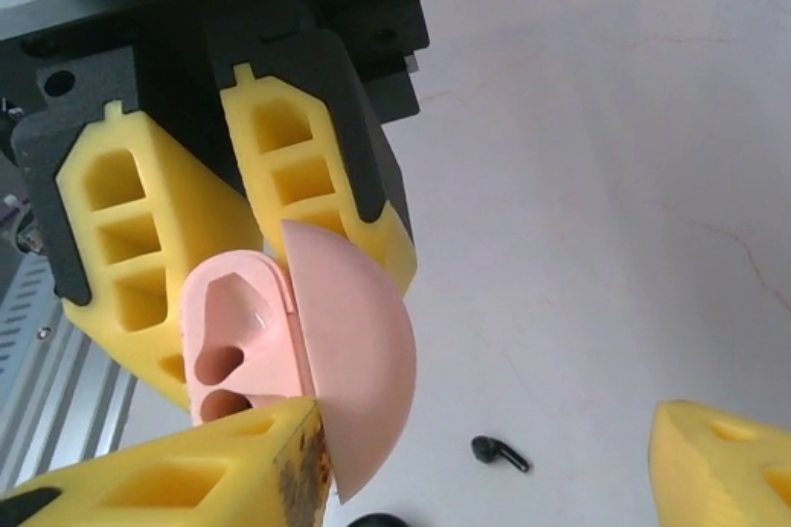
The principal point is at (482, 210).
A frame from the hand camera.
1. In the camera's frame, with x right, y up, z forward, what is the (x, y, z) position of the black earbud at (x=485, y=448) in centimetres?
(0.1, -12.8, 32.1)
